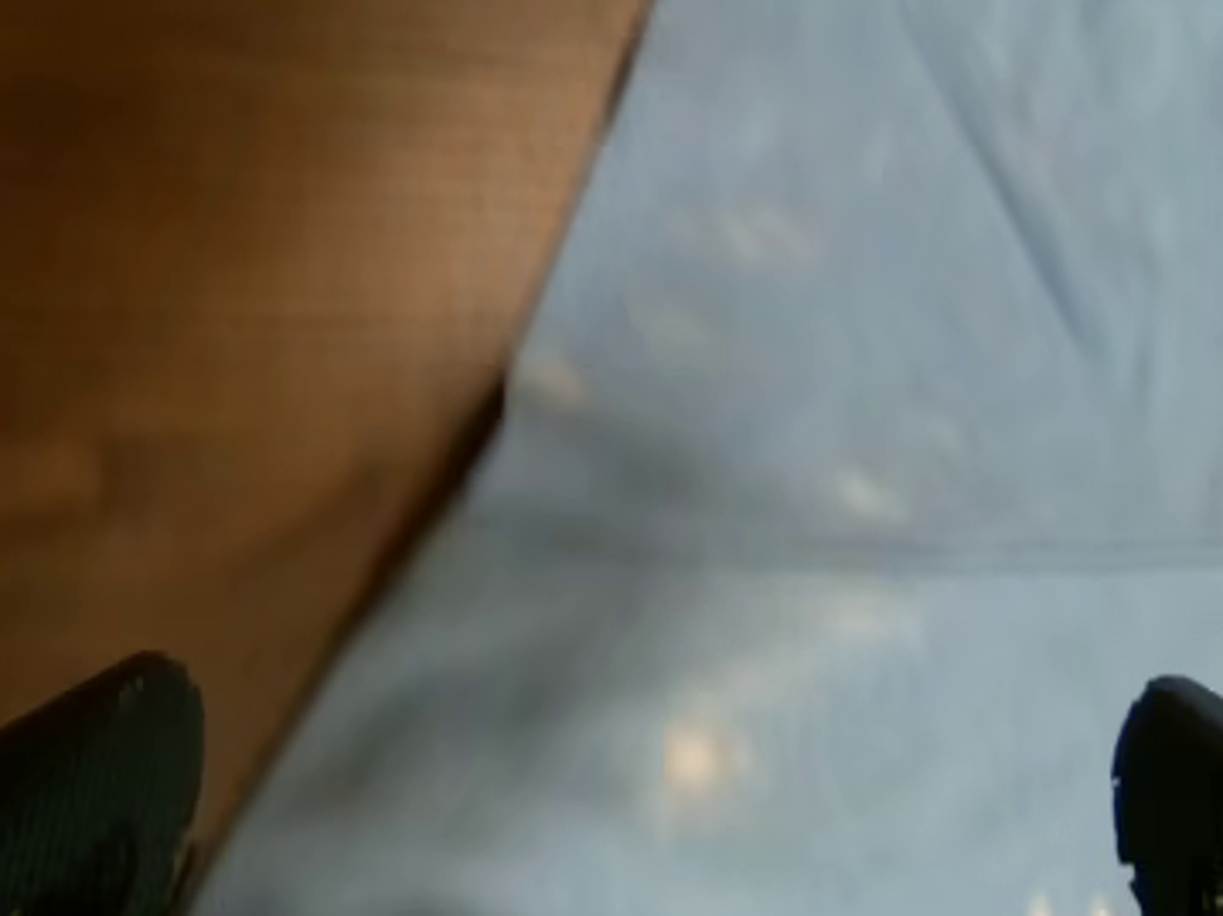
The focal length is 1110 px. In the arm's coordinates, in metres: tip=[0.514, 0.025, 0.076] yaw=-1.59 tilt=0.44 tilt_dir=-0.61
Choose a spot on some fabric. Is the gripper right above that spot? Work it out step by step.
Fabric: pixel (1054, 376)
Going straight down, the gripper lands at: (526, 491)
Error right in the picture ~ 0.094 m
Error up in the picture ~ 0.017 m
Picture right, in the arm's axes = (cos(yaw), sin(yaw)) = (cos(-1.59), sin(-1.59)) = (-0.019, -1.000)
Picture up, in the arm's axes = (-sin(yaw), cos(yaw)) = (1.000, -0.019)
Move = error right * picture right + error up * picture up = 0.094 * (-0.019, -1.000) + 0.017 * (1.000, -0.019) = (0.015, -0.094) m
Target = tip + move = (0.514, 0.025) + (0.015, -0.094) = (0.529, -0.069) m
Length of the move = sqrt(0.015**2 + (-0.094)**2) = 0.095 m
Lined up (within 0.02 m)? 0.095 >= 0.02, so no
